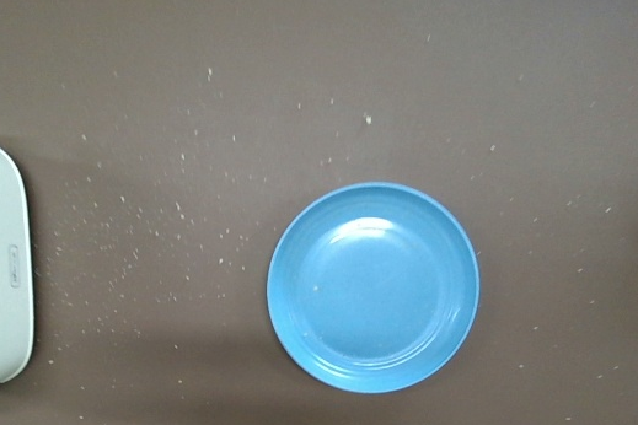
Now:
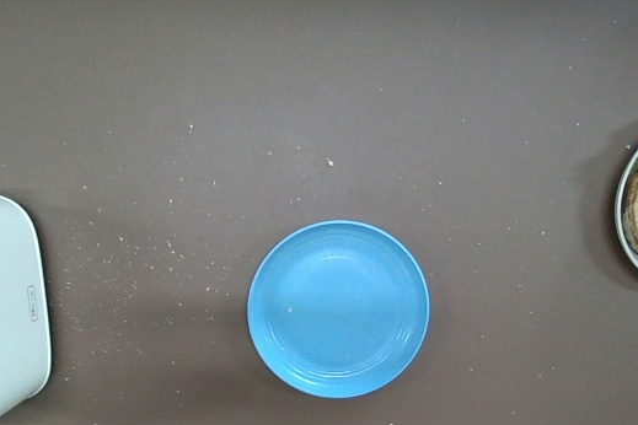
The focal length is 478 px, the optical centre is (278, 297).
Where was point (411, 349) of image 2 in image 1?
[455, 338]
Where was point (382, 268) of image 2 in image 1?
[425, 242]
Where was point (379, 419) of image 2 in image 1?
[413, 421]
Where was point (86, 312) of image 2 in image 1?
[77, 284]
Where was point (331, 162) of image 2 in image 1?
[369, 119]
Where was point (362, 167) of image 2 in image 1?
[404, 126]
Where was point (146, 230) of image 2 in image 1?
[153, 189]
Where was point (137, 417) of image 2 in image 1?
[130, 410]
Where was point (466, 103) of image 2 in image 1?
[525, 58]
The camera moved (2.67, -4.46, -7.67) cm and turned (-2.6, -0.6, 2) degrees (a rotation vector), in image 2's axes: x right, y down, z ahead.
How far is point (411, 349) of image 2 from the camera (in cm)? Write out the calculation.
Same point in image 1: (455, 338)
Lens distortion: small
With the camera's turn undone = (455, 338) rotated by (2.6, 0.6, -2) degrees = (461, 310)
Shift in x = 461 - 411 = 50 px
Pixels from centre = 461 - 278 = 183 px
Depth = (focal length · move right - pixels from centre · move ahead) / shift = (478 · 2.67 - 183 · (-7.67)) / 50 = (1276.26 - (-1403.61)) / 50 = 2679.87 / 50 = 53.6 cm
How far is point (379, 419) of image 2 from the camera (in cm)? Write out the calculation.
Same point in image 1: (413, 421)
Lens distortion: small
With the camera's turn undone = (413, 421) rotated by (2.6, 0.6, -2) degrees = (421, 394)
Shift in x = 421 - 379 = 42 px
Pixels from centre = 421 - 278 = 143 px
Depth = (focal length · move right - pixels from centre · move ahead) / shift = (478 · 2.67 - 143 · (-7.67)) / 42 = (1276.26 - (-1096.81)) / 42 = 2373.07 / 42 = 56.5 cm
